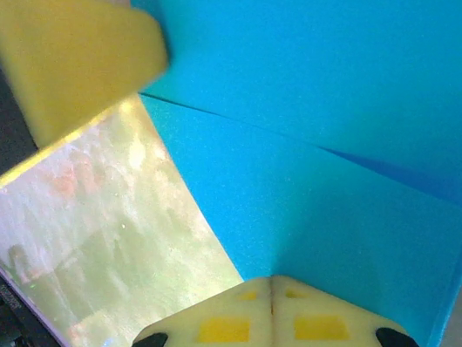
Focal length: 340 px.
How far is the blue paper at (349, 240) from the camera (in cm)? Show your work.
True size: about 7.7 cm
Opposite edges: (180, 172), (450, 282)
Apparent size = sqrt((450 - 180)^2 + (282 - 172)^2) = 292 px
Depth = focal length * true size / apparent size = 340 * 7.7 / 292 = 9.0 cm
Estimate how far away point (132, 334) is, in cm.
17.1
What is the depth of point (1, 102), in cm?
6.6
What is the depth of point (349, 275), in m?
0.077
